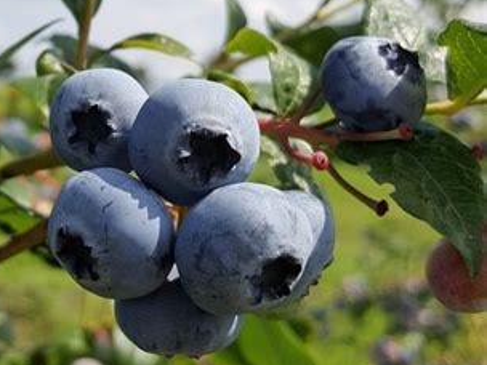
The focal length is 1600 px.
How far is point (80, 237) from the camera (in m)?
0.182
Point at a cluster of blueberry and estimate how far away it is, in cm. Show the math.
Position in the image: (209, 194)
Edge pixels: (64, 268), (423, 76)
Span in pixels = sqrt((423 - 64)^2 + (268 - 76)^2) = 407 px
Real span: about 4.7 cm
Distance from the camera = focal length * real span / span in pixels = 1600 * 4.7 / 407 = 18.5 cm
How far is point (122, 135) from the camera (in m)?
0.193
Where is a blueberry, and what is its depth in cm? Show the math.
Position in the image: (111, 234)
Edge pixels: (68, 181), (156, 287)
Span in pixels = sqrt((156 - 68)^2 + (287 - 181)^2) = 138 px
Real span: about 1.6 cm
Distance from the camera = focal length * real span / span in pixels = 1600 * 1.6 / 138 = 18.6 cm
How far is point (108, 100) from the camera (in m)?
0.192
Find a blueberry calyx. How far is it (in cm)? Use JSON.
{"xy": [207, 156], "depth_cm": 18.5}
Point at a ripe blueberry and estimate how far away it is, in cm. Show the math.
Position in the image: (244, 250)
Edge pixels: (185, 288), (303, 212)
Span in pixels = sqrt((303 - 185)^2 + (288 - 212)^2) = 140 px
Real span: about 1.6 cm
Distance from the camera = focal length * real span / span in pixels = 1600 * 1.6 / 140 = 18.3 cm
